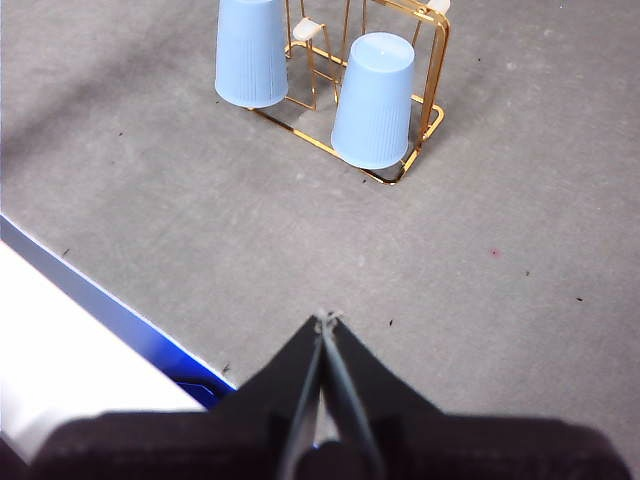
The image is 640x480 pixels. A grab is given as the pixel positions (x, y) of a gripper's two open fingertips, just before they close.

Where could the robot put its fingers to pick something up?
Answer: [[336, 75], [418, 98]]

